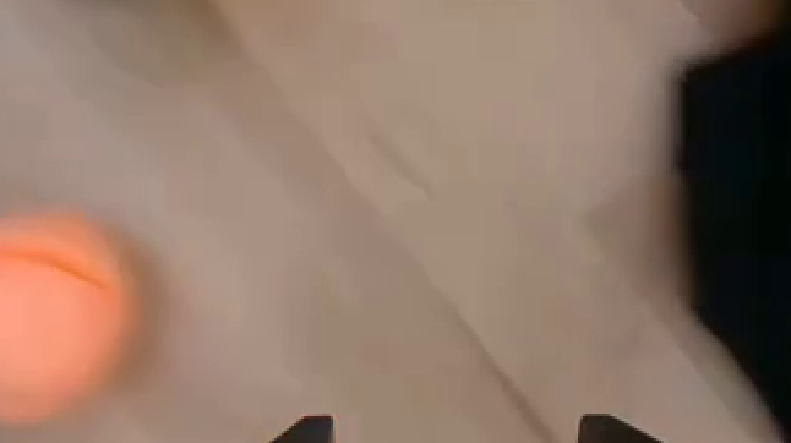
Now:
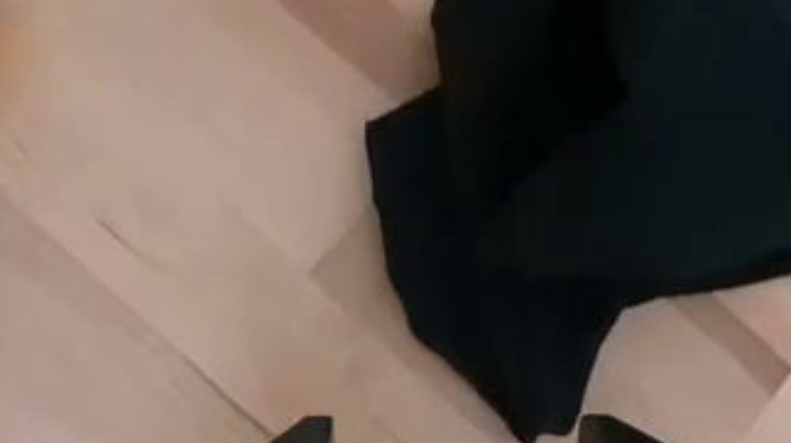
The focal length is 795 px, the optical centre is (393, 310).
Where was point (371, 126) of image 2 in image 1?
[693, 71]
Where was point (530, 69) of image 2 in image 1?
out of view
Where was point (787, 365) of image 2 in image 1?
out of view
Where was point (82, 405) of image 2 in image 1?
[324, 326]
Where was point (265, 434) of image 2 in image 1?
[513, 392]
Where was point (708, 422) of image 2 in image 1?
out of view
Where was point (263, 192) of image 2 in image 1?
[550, 123]
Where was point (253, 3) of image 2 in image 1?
out of view
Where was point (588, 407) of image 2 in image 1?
out of view
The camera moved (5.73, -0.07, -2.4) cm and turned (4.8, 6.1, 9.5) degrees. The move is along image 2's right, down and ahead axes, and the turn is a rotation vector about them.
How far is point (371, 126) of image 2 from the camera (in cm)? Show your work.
In image 1: (693, 71)
Lens distortion: small
Without the rotation = (693, 71) rotated by (-4.8, -6.1, -9.5) degrees = (559, 111)
Parallax in x = 559 - 371 = 188 px
Pixels from centre = 559 - 393 = 166 px
Depth = (focal length · move right - pixels from centre · move ahead) / parallax = (795 · 5.73 - 166 · (-2.4)) / 188 = (4555.35 - (-398.4)) / 188 = 4953.75 / 188 = 26.3 cm
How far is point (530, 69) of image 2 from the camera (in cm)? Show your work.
In image 1: out of view, so can't triangulate
Depth ≈ 23.7 cm
